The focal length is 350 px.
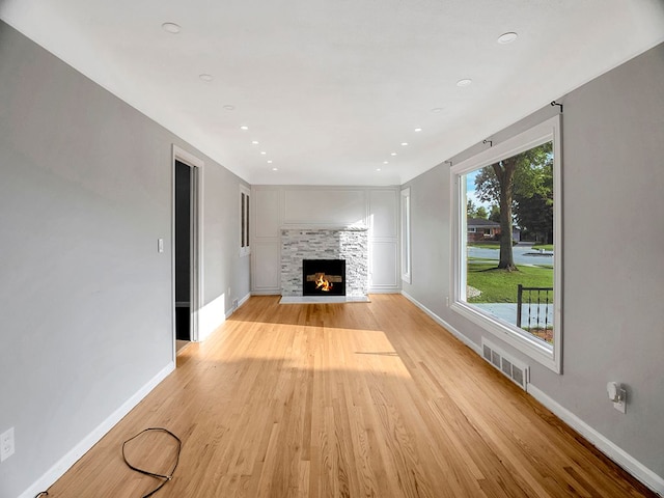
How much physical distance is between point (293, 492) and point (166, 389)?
1706 millimetres

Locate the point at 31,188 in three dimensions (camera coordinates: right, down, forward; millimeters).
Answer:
(-1490, -301, 1726)

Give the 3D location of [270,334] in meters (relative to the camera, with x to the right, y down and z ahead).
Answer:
(-0.81, 1.12, 4.57)

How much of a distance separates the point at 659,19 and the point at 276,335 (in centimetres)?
428

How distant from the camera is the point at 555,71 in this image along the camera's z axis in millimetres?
2359

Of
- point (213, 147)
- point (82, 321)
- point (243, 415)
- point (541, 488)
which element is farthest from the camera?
point (213, 147)

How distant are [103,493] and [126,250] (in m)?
1.51

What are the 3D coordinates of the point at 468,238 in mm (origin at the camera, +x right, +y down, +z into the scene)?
(1710, -137, 4359)

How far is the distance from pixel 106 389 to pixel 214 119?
8.58ft

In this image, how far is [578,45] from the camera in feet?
6.79

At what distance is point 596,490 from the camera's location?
1.77 meters

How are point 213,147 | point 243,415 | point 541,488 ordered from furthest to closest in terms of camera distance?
point 213,147
point 243,415
point 541,488

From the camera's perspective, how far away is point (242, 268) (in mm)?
6535

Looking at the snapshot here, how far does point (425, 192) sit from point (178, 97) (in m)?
3.88

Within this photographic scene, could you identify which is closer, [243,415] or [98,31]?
[98,31]

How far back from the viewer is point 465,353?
380cm

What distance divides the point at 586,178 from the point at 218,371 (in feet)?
11.0

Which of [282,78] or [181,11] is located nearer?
[181,11]

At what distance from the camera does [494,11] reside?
72.4 inches

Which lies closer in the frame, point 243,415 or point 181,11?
point 181,11

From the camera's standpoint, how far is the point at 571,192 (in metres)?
2.37

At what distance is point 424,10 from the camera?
183 centimetres

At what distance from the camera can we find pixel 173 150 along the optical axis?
342 centimetres
